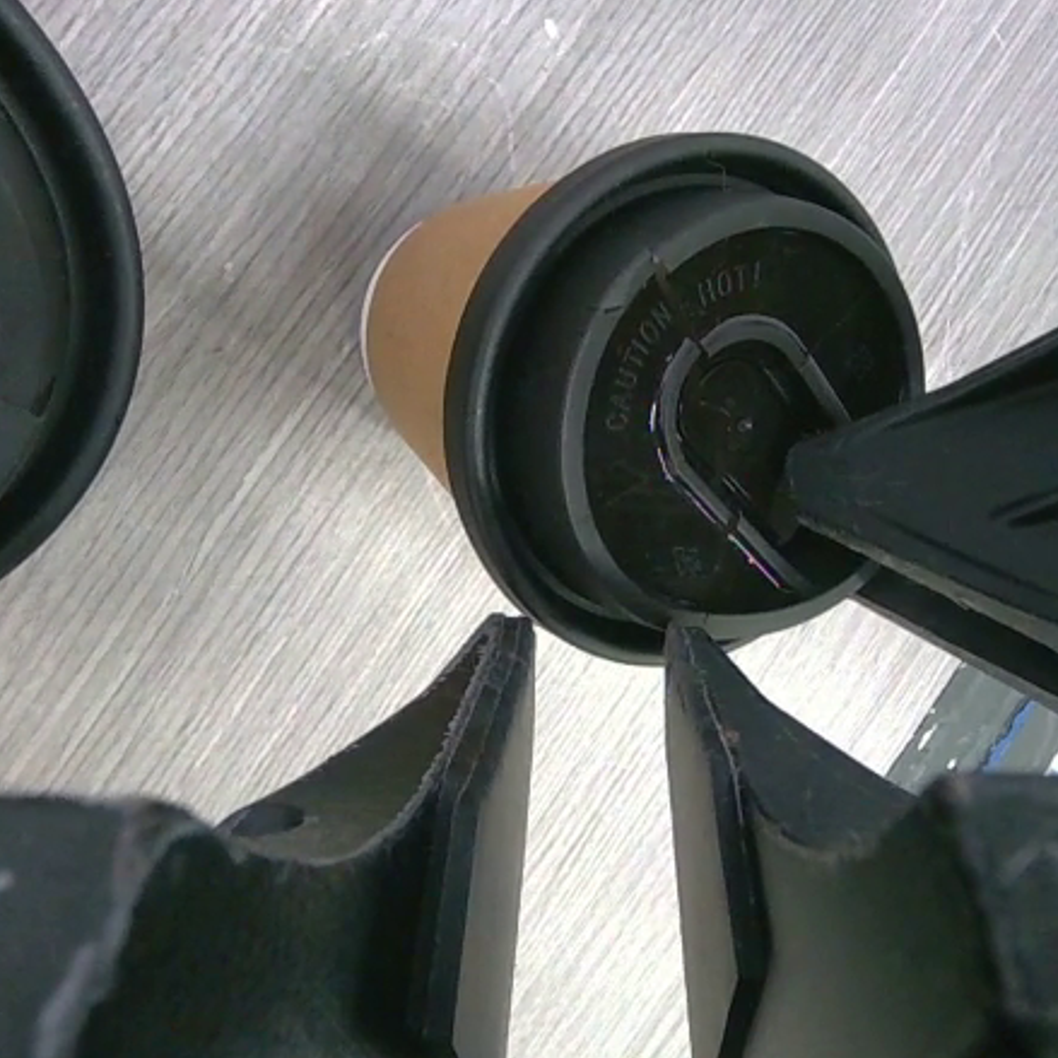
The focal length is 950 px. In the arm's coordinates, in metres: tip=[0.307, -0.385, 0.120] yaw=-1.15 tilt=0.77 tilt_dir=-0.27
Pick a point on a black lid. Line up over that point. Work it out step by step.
Black lid: pixel (692, 312)
Where the gripper would land: (577, 619)
Gap right in the image ≈ 0.015 m
Gap up in the image ≈ 0.049 m
Image right, in the arm's axes = (cos(yaw), sin(yaw)) = (cos(-1.15), sin(-1.15)) = (0.408, -0.913)
Image up, in the arm's axes = (-sin(yaw), cos(yaw)) = (0.913, 0.408)
Move = gap right · image right + gap up · image up = 0.015 · (0.408, -0.913) + 0.049 · (0.913, 0.408) = (0.051, 0.006) m
Goal = tip + move = (0.307, -0.385) + (0.051, 0.006) = (0.358, -0.379) m
Distance to move = √(0.051² + 0.006²) = 0.051 m
Lined up already (within 0.02 m)? 0.051 ≥ 0.02, so no
